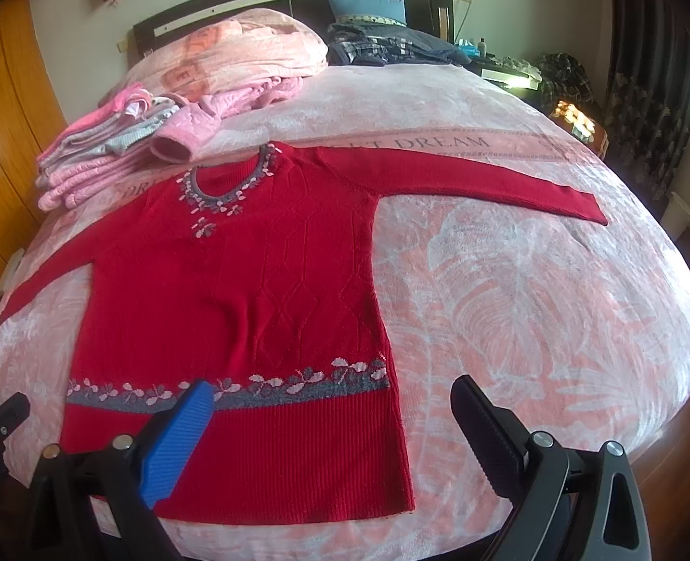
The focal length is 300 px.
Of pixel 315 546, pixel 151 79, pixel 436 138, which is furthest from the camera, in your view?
pixel 151 79

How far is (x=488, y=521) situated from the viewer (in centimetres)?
15.6

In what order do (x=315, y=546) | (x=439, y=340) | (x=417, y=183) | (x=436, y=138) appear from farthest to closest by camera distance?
(x=436, y=138)
(x=417, y=183)
(x=439, y=340)
(x=315, y=546)

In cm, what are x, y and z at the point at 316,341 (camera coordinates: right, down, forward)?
(-2.7, 5.7, 27.4)

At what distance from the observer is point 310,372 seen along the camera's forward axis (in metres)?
0.255

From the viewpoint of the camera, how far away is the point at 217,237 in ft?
1.213

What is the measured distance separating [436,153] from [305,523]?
56.1 centimetres

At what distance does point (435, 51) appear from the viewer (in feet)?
3.554

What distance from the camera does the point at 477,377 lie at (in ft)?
0.796

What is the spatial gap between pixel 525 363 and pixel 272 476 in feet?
0.828

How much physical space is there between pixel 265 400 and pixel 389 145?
0.479 metres

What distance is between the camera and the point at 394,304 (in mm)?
298

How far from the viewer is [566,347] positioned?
24.6 centimetres

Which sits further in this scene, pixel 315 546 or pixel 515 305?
pixel 515 305

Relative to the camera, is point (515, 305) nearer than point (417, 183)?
Yes

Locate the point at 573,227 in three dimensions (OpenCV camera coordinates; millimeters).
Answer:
(365, -90, 365)

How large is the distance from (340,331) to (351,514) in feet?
0.543

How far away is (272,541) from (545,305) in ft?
1.168

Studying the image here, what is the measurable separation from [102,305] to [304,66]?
3.387ft

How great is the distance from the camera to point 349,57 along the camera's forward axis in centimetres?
102.9

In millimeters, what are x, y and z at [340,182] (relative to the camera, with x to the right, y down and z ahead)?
(-6, -148, 431)

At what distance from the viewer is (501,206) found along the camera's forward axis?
15.44 inches

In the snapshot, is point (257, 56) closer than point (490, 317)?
No
